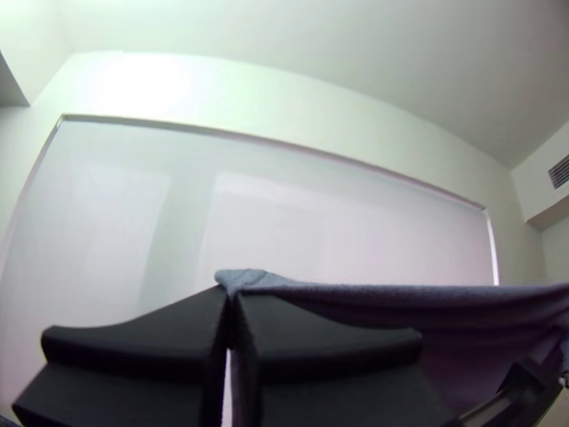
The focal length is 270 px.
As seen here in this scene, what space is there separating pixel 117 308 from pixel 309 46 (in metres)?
1.059

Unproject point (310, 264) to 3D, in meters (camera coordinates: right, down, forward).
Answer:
(0.075, 0.139, 0.743)

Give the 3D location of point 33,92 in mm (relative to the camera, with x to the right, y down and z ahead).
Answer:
(-949, -501, 647)

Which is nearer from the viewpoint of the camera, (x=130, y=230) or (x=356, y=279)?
(x=130, y=230)

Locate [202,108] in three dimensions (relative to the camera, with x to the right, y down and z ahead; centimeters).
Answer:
(-26.1, -35.3, 83.4)

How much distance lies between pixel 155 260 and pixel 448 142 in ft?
4.380

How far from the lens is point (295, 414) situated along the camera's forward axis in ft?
0.109

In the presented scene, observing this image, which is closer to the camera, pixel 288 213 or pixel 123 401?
pixel 123 401

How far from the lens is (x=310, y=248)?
0.760m

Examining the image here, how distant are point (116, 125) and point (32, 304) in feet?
2.082

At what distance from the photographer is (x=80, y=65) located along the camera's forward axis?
0.798 meters

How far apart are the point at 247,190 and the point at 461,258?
867mm

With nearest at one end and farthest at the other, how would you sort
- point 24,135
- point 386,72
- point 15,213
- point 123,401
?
point 123,401 → point 15,213 → point 24,135 → point 386,72

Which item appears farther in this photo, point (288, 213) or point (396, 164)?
point (396, 164)

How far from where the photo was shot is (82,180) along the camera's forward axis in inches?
25.42

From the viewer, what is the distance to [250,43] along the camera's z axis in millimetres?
881

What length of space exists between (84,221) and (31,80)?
678 mm

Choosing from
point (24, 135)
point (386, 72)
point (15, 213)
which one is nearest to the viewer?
point (15, 213)

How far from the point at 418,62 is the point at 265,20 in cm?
59.4

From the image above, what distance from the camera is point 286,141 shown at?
33.90 inches

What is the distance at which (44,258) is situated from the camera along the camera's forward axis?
1.746ft

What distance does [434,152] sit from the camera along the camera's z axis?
1.063 metres

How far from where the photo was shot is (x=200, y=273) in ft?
2.149
